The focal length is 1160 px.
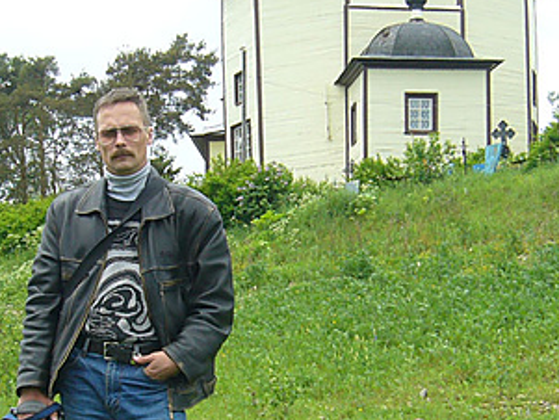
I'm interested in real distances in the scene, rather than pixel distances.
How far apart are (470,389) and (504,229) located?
8665mm

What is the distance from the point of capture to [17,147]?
6094 centimetres

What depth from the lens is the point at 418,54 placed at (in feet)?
110

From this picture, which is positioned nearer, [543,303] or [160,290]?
[160,290]

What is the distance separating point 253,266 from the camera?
20.4 metres

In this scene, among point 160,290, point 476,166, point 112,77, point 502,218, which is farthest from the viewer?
point 112,77

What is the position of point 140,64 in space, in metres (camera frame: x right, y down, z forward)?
(-7.00, -7.34, 58.62)

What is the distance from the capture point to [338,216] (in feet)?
78.8

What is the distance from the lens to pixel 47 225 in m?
4.60

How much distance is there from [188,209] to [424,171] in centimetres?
2297

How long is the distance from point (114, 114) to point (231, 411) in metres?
7.65

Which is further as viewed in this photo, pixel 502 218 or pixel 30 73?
pixel 30 73

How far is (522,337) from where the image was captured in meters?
13.3

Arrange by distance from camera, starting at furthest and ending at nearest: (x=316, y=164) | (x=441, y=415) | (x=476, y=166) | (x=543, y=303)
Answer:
(x=316, y=164) > (x=476, y=166) > (x=543, y=303) > (x=441, y=415)

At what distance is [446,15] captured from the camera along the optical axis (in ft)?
120

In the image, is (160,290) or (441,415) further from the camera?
(441,415)

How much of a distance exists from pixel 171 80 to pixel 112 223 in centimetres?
5501

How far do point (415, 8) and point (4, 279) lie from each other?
16404 millimetres

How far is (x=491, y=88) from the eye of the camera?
3453 cm

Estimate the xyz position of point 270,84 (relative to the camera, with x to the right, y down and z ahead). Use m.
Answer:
(-0.30, -4.08, 37.82)

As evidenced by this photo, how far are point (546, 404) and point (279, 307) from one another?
259 inches

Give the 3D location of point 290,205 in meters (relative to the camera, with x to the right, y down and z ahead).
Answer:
(0.28, -0.12, 29.20)

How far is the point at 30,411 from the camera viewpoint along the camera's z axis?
4.34 meters
